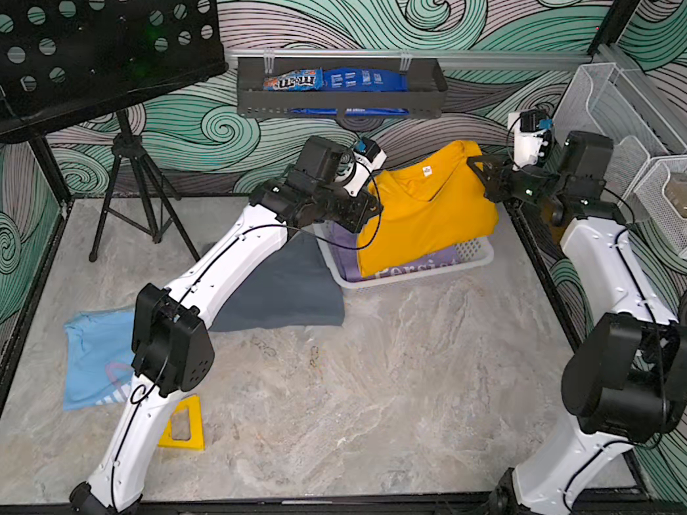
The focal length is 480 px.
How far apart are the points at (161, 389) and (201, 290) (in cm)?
13.5
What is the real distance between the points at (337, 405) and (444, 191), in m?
0.443
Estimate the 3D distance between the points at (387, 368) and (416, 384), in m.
0.060
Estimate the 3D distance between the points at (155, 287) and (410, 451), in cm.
56.5
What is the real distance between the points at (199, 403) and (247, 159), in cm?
59.9
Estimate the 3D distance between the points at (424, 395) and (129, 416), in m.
0.550
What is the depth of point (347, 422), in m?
0.868
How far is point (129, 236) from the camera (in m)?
1.151
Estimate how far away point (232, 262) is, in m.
0.610
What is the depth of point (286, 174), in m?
0.716
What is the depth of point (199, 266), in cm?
60.0
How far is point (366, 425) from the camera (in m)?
0.863
